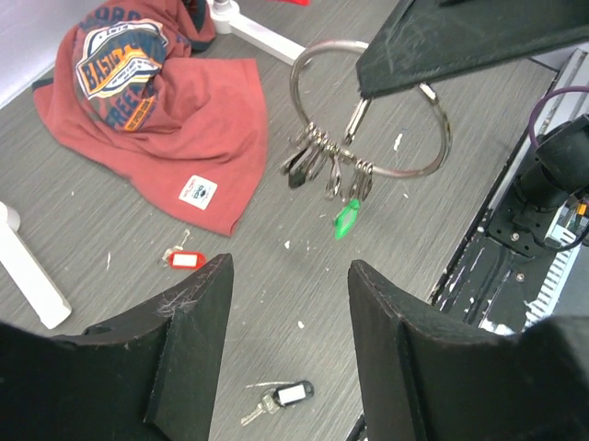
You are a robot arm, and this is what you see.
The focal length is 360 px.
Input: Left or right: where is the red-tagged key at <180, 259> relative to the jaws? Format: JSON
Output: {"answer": "left"}
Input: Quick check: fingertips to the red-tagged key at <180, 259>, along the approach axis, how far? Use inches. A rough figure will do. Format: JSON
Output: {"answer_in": 7}
